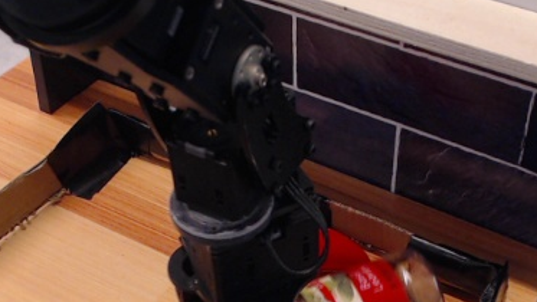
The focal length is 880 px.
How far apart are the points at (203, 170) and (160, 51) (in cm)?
7.1
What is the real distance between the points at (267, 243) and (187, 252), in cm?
6.8
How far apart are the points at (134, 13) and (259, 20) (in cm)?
7.4
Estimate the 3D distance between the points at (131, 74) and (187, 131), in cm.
6.0
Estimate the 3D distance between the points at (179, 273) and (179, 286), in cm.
1.2
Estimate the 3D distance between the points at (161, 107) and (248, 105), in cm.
4.6
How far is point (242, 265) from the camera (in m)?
0.34
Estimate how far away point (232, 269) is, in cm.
33.6
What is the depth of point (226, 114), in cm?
27.0
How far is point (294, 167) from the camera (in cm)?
32.1
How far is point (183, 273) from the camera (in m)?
0.39
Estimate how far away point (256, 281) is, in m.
0.35
